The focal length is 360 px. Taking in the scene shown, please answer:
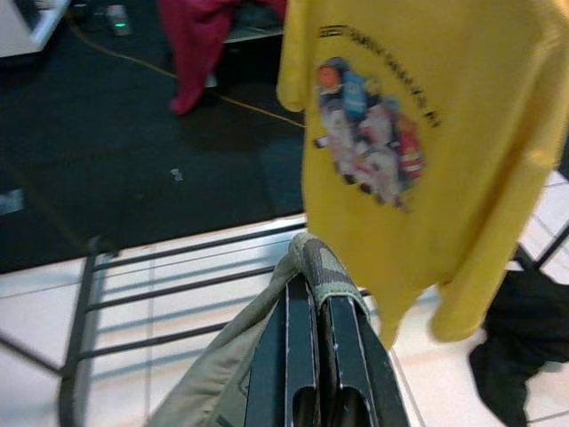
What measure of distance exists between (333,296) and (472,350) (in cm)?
90.9

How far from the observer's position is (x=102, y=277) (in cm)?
101.0

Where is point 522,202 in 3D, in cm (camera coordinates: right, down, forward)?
(16.6, -0.8, 24.9)

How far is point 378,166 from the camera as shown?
0.432 metres

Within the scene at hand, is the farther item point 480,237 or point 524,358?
point 524,358

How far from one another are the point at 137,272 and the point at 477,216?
0.935 m

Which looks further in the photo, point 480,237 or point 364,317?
point 480,237

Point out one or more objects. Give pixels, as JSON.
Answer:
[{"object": "olive cloth", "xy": [221, 355]}]

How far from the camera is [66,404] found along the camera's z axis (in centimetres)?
67.7

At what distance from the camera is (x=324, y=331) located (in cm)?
8.2

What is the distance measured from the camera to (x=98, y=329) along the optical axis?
2.978 feet

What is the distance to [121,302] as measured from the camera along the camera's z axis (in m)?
0.898

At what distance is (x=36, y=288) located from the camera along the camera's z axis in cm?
100.1

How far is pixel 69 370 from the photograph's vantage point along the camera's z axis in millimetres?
707

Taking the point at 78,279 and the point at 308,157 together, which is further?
the point at 78,279

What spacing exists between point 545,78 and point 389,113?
0.569 feet

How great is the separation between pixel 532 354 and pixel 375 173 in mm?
649

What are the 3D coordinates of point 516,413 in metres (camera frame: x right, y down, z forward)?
(0.469, 0.403, 0.728)
